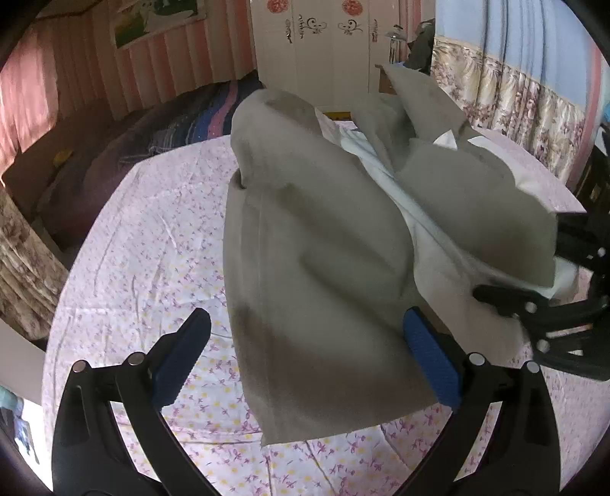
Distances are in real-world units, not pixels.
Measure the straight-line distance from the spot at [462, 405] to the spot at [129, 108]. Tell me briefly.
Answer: roughly 379 centimetres
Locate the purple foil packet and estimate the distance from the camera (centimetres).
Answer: I can't spot any purple foil packet.
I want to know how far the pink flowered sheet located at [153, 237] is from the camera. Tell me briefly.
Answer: Approximately 24 centimetres.
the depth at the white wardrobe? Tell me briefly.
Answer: About 183 centimetres from the camera.
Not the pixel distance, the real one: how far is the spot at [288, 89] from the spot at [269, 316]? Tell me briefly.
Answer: About 264 centimetres apart.
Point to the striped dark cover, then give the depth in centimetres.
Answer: [183, 118], 125 centimetres
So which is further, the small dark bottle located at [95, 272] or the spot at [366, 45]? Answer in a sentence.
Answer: The camera can't see the small dark bottle from here.
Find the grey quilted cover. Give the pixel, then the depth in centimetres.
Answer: The camera can't see the grey quilted cover from here.
